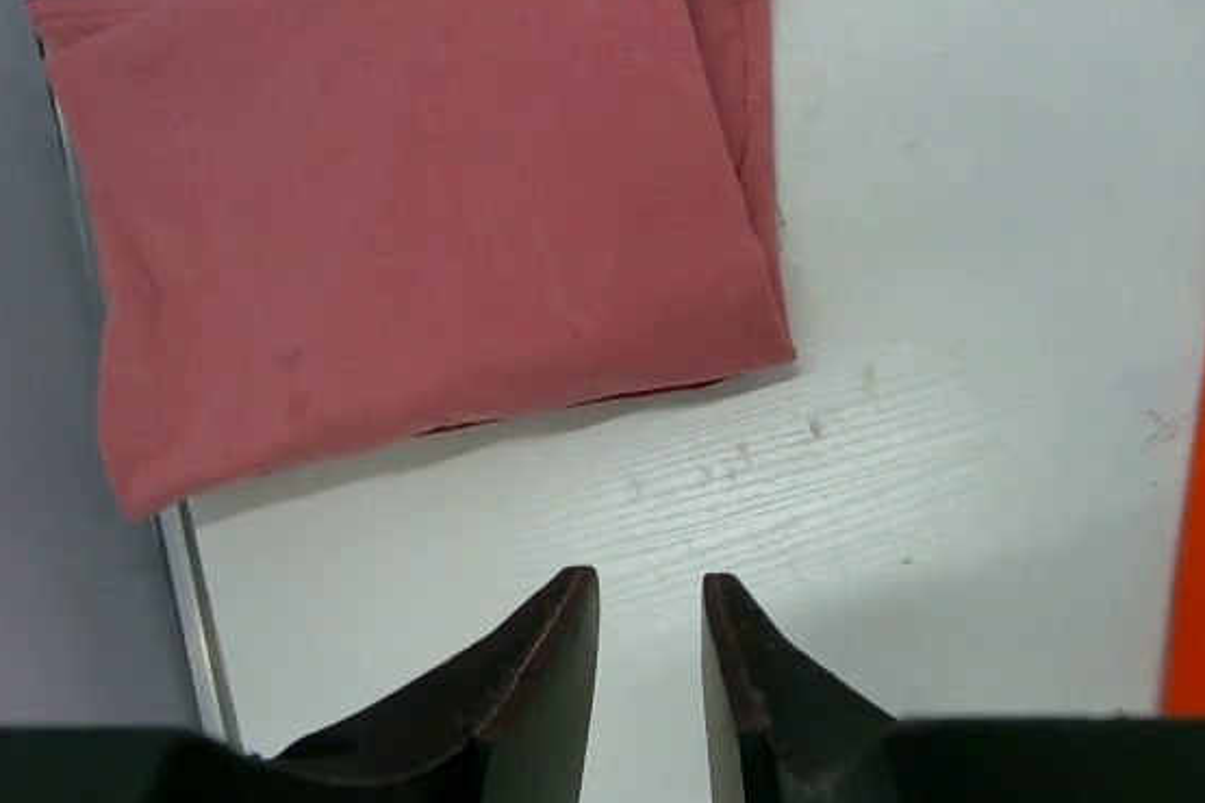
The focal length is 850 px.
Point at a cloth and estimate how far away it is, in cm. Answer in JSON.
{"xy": [407, 196], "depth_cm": 31.2}
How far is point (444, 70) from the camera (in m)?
0.313
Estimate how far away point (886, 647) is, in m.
0.325
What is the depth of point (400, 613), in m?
0.360
